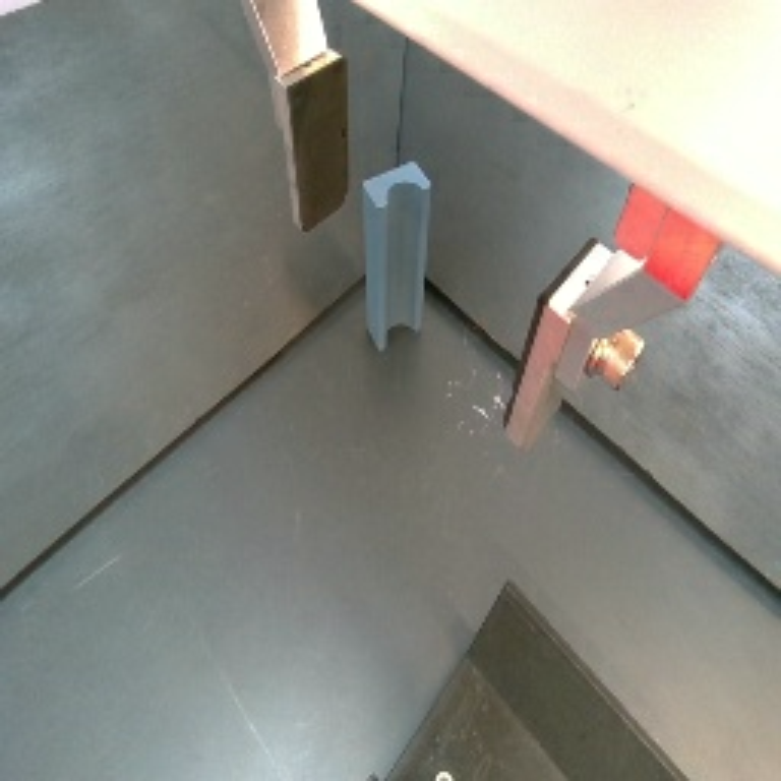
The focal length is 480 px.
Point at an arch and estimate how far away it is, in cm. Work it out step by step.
Pixel: (398, 254)
Opposite edges: (367, 256), (425, 256)
Span in the image = 425 − 367 = 58 px
Real span ≈ 4.1 cm
Distance = focal length × real span ÷ span in the image = 480 × 4.1 ÷ 58 = 33.9 cm
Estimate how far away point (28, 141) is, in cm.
27.8
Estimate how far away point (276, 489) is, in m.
0.316
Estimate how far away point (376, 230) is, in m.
0.306
